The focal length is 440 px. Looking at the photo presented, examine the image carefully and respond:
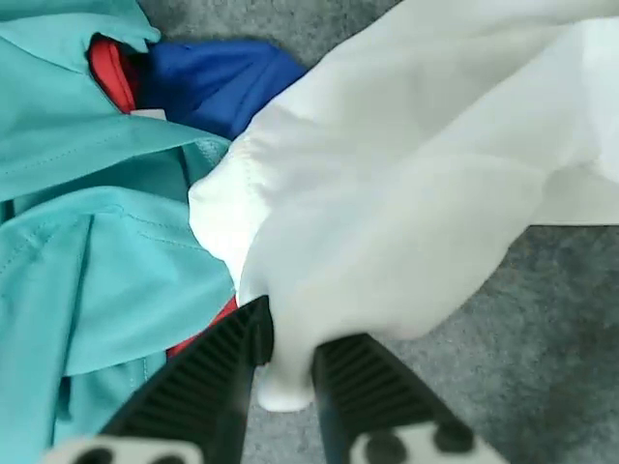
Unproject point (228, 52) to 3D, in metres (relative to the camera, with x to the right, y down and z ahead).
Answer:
(-0.038, -0.087, 0.212)

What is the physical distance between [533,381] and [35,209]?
24.8cm

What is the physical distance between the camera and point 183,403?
0.288ft

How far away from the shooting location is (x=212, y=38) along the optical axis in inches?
8.71

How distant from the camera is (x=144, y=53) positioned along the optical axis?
20.9 centimetres

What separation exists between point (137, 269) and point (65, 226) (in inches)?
1.32

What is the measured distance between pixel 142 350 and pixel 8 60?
0.137 meters

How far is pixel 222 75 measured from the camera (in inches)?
8.48

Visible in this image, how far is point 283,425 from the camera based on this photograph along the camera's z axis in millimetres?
253

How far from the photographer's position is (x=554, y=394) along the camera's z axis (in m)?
0.230

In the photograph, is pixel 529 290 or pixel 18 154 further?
pixel 529 290

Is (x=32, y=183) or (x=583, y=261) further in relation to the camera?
(x=583, y=261)

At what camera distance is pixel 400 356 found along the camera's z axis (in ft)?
0.778

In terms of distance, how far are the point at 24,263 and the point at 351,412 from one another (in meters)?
0.154

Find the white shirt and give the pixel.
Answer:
[407, 192]

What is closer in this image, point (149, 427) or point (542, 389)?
point (149, 427)

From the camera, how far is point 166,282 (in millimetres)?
189

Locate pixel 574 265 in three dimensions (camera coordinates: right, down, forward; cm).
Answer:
(13.2, 1.6, 21.8)
